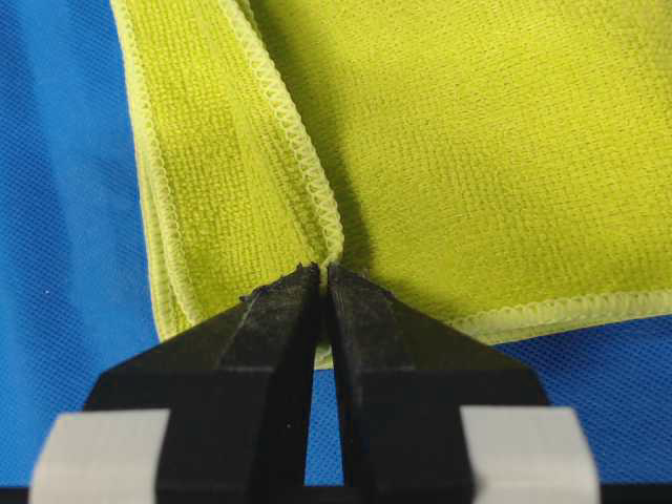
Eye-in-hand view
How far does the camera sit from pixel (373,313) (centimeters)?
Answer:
Maybe 11.8 cm.
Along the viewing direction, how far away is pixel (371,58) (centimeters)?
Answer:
18.2 cm, roughly.
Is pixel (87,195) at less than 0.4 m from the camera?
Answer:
yep
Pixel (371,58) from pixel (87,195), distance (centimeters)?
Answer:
approx 9.7 cm
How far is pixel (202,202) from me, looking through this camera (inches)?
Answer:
Depth: 6.7 in.
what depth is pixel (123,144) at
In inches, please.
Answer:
Roughly 8.3 in.
